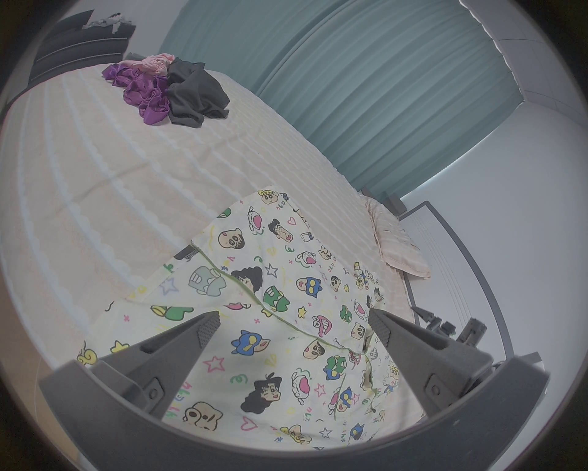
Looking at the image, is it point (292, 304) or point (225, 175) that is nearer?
point (292, 304)

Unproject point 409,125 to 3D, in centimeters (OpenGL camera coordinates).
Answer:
(104.3, 97.6, -102.6)

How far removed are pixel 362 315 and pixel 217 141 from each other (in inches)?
23.71

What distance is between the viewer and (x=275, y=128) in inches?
28.94

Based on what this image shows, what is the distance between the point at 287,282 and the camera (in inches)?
11.21

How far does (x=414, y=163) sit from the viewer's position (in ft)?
4.091

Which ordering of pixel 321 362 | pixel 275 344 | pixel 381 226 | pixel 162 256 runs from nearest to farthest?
1. pixel 162 256
2. pixel 275 344
3. pixel 321 362
4. pixel 381 226

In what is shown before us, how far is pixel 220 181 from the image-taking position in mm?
302

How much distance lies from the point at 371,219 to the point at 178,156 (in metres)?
1.059

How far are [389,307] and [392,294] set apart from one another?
0.109m

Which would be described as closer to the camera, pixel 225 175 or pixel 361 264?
pixel 225 175

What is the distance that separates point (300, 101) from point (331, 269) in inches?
56.73

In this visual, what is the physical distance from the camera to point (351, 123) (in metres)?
1.155

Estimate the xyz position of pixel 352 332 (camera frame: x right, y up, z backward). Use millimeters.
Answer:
(136, -220, -315)

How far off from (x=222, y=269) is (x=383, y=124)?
5.296 feet

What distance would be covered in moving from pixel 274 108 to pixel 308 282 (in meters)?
1.530

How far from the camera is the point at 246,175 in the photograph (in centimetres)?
36.6

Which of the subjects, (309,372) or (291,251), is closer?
(309,372)

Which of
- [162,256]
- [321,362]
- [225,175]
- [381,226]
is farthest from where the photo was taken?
[381,226]

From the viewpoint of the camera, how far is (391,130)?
3.613 ft

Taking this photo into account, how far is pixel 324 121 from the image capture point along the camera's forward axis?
3.930ft

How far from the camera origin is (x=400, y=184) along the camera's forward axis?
4.690ft

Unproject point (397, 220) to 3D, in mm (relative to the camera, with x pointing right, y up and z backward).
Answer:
(898, 130, -1202)
